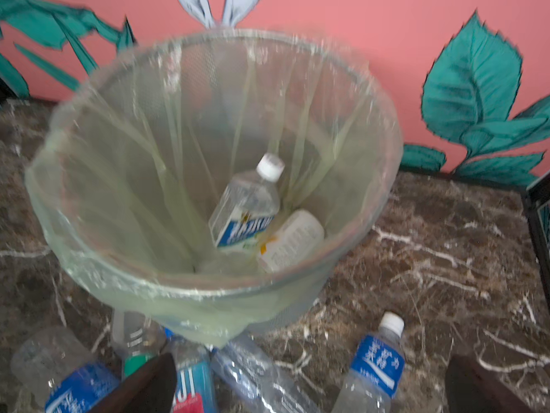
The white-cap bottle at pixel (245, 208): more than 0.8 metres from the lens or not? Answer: no
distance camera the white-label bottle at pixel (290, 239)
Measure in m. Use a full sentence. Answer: From the viewpoint of this photo, the white-label bottle at pixel (290, 239) is 0.365 metres away.
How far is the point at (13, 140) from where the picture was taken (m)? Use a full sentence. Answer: The camera sees the point at (13, 140) at a depth of 0.628 metres.
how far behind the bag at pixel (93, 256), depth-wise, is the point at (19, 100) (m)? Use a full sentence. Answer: The distance from the camera to the point at (19, 100) exceeds that to the bag at pixel (93, 256) by 0.511 metres.
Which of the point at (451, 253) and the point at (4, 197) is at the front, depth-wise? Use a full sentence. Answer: Between the point at (451, 253) and the point at (4, 197), the one that comes first in depth is the point at (451, 253).
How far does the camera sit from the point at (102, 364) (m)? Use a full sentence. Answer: The point at (102, 364) lies at roughly 0.386 metres from the camera.
